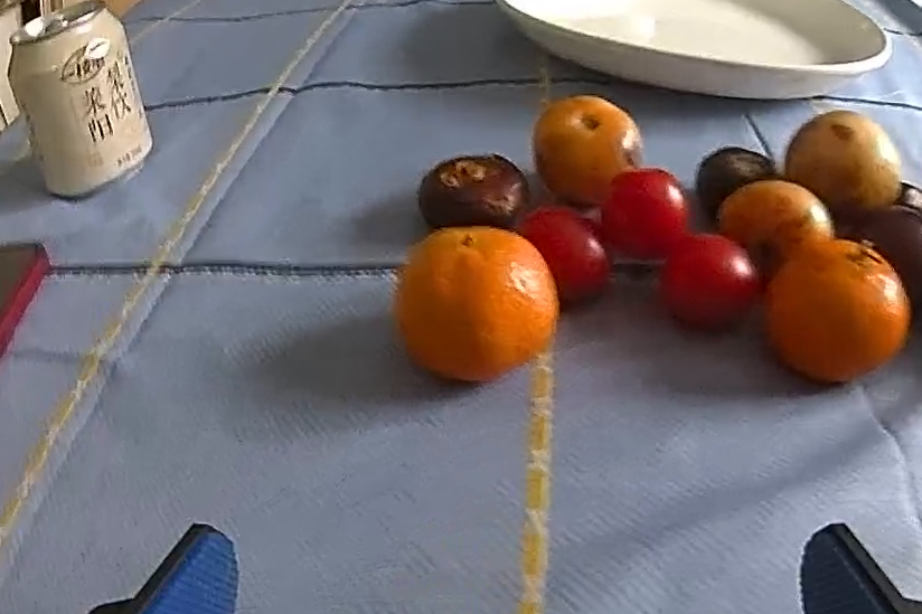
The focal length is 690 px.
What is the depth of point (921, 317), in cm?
22.1
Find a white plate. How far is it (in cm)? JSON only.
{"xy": [666, 20], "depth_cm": 43.9}
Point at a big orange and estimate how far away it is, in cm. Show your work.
Position in the image: (472, 293)
Edge pixels: (394, 304), (557, 304)
Apparent size = 557 - 394 = 163 px
Real size: about 4.6 cm
Depth = focal length * real size / apparent size = 690 * 4.6 / 163 = 19.5 cm
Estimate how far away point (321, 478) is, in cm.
17.6
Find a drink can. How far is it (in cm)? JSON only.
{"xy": [75, 86], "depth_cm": 25.8}
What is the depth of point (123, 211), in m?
0.282
